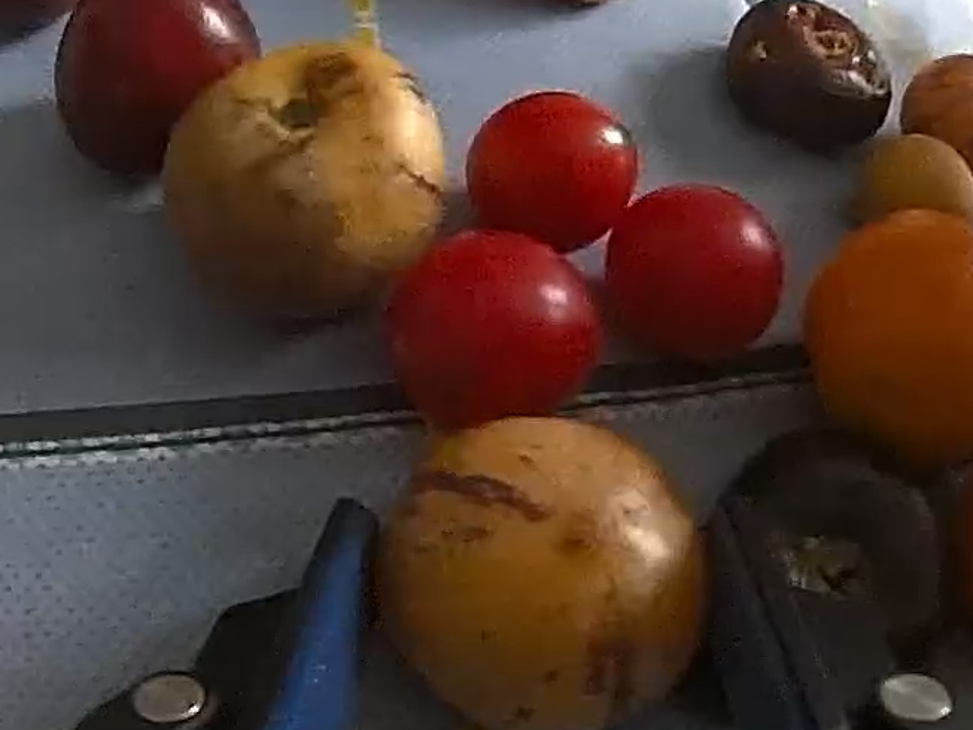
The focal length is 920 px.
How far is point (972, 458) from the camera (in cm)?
14.5
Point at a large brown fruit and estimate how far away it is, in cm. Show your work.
Position in the image: (307, 163)
Endpoints: (187, 251), (429, 106)
Size in pixels = √((429 − 187)² + (251 − 106)²) = 282 px
True size ≈ 4.4 cm
Distance = focal length × true size / size in pixels = 920 × 4.4 / 282 = 14.4 cm
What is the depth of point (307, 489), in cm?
13.7
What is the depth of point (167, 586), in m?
0.122
